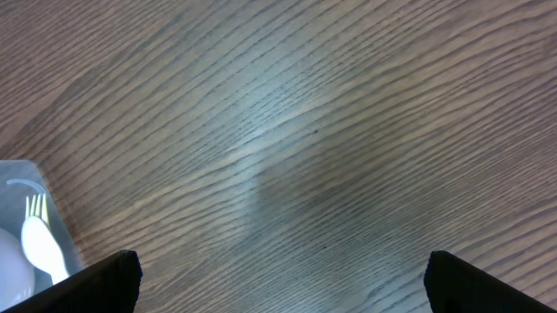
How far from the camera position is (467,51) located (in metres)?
0.236

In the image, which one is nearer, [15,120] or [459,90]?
[459,90]

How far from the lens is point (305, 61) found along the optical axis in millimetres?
245

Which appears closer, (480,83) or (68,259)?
(480,83)

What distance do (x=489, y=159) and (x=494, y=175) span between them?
1.3cm

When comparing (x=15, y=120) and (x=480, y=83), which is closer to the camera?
(x=480, y=83)

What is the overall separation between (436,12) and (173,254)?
296 millimetres

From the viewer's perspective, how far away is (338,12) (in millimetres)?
241

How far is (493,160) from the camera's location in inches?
9.46

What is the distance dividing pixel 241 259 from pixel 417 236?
150 mm

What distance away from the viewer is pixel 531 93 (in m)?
0.235

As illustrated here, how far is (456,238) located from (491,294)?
0.687ft

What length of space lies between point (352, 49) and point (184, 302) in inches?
10.29

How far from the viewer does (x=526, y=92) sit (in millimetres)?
235

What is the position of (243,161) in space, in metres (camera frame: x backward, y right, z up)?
(-0.255, -0.030, -0.004)

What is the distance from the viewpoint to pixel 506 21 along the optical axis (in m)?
0.232

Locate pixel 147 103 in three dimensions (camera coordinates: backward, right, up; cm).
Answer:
(-25.6, -11.2, 4.6)

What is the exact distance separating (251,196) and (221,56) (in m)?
0.121

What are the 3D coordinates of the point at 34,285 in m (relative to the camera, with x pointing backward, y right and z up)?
(-0.262, -0.215, -0.114)

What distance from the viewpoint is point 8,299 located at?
237 mm

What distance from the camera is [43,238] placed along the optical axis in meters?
0.252
